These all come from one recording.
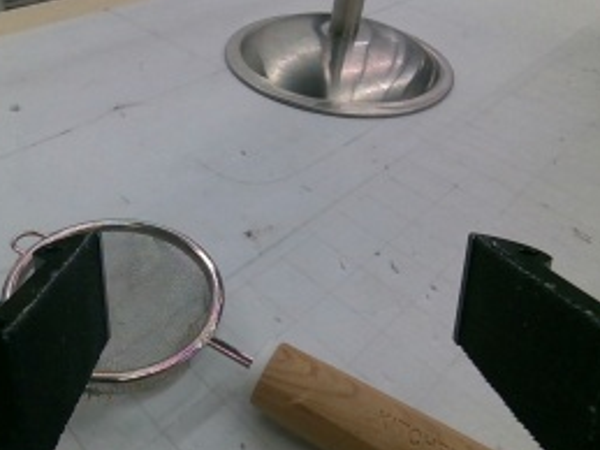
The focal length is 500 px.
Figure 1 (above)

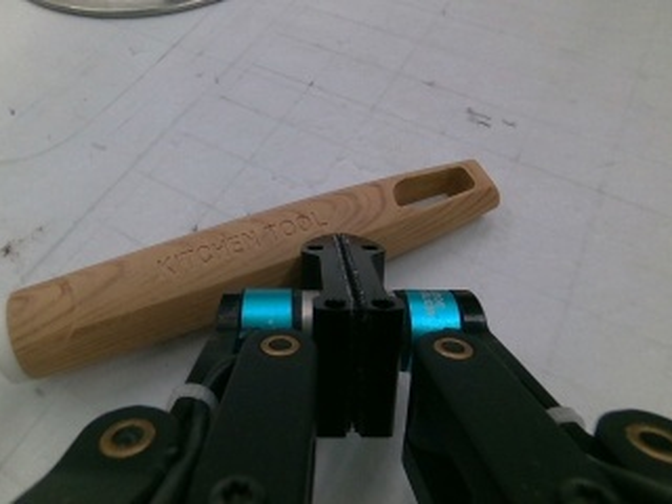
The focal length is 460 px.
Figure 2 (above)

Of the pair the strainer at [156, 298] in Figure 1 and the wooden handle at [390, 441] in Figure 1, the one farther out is the strainer.
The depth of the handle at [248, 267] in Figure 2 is 9.6 centimeters.
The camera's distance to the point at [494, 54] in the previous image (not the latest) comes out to 38.2 centimeters.
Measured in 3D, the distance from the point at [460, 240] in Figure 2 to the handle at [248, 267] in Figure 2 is 6.1 centimeters.
